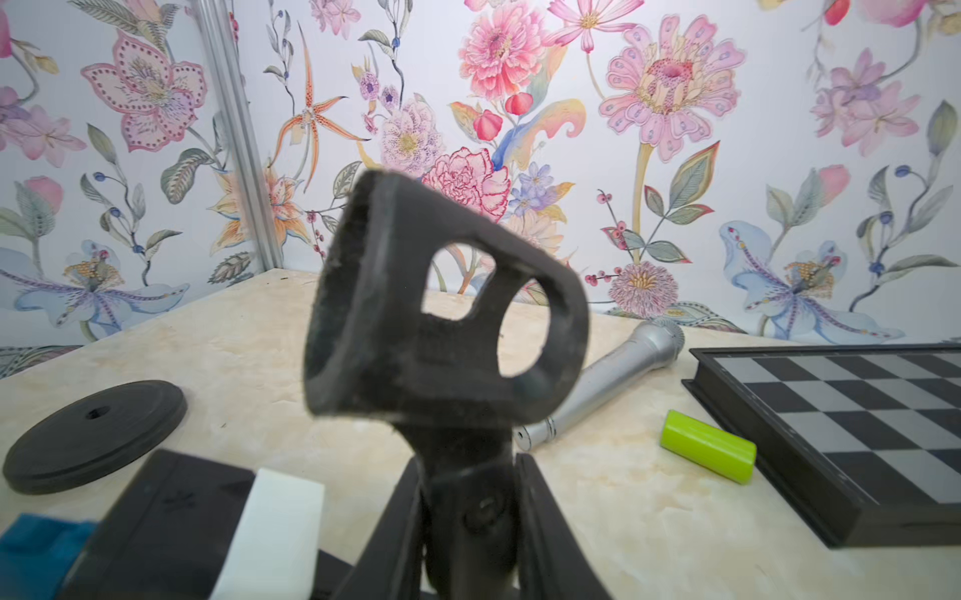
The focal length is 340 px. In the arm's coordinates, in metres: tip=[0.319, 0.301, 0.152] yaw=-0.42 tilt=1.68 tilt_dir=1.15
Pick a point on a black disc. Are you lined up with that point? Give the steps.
Black disc: pixel (105, 430)
Going straight down, the gripper lands: below the picture
Gap right in the picture ≈ -0.319 m
Gap up in the picture ≈ 0.155 m
Picture right, in the arm's axes = (cos(yaw), sin(yaw)) = (cos(-0.42), sin(-0.42)) = (0.913, -0.408)
Picture up, in the arm's axes = (-sin(yaw), cos(yaw)) = (0.408, 0.913)
Move = gap right × picture right + gap up × picture up = -0.319 × (0.913, -0.408) + 0.155 × (0.408, 0.913) = (-0.228, 0.272) m
New position = tip + move = (0.319, 0.301) + (-0.228, 0.272) = (0.091, 0.573) m
Length of the move = √((-0.228)² + 0.272²) = 0.355 m
Lined up (within 0.02 m)? 0.355 ≥ 0.02, so no
